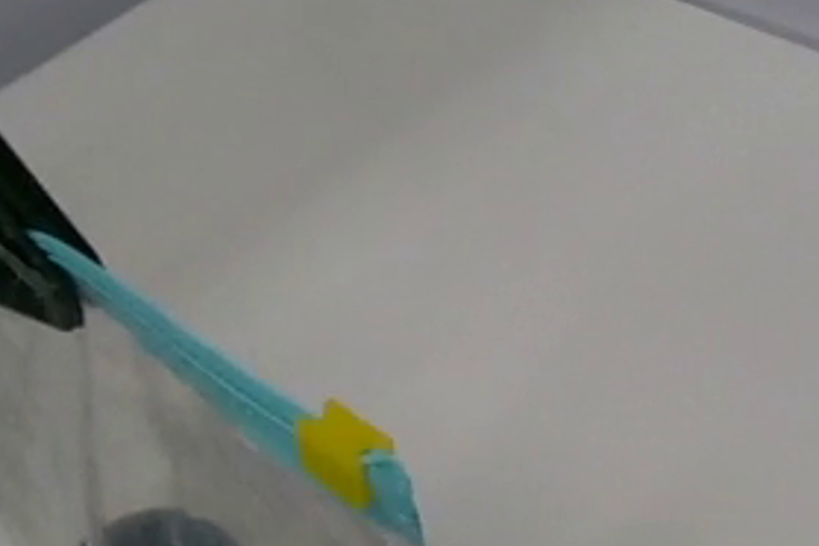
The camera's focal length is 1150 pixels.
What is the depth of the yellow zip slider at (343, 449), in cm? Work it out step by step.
Actual span: about 1.0 cm
Edge pixels: (321, 482), (362, 421)
Span in pixels = sqrt((362 - 321)^2 + (482 - 421)^2) = 73 px
Depth = focal length * actual span / span in pixels = 1150 * 1.0 / 73 = 15.8 cm
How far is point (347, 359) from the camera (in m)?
0.605
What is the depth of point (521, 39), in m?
0.772
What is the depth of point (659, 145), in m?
0.690
